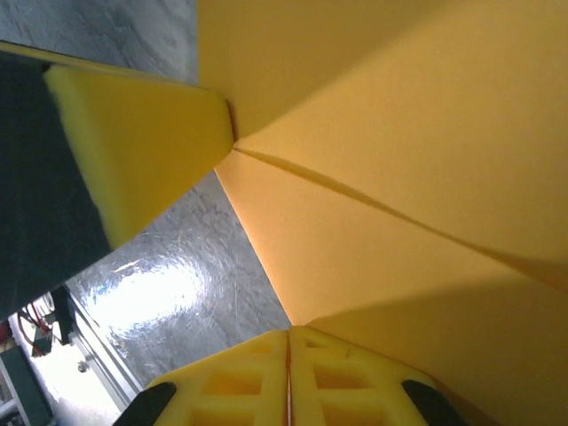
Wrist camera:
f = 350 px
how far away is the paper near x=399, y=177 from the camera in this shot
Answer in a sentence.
The depth is 6.3 cm.

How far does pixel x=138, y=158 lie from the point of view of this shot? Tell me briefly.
Roughly 6.8 cm from the viewpoint.

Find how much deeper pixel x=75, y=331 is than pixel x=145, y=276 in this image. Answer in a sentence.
The gap is 14.4 cm.

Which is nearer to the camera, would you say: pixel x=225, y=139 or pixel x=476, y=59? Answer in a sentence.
That's pixel x=476, y=59.

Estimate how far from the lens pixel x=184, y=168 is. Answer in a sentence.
That's 7.8 cm.

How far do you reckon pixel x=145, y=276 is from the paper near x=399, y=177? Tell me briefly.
Around 13.2 cm.

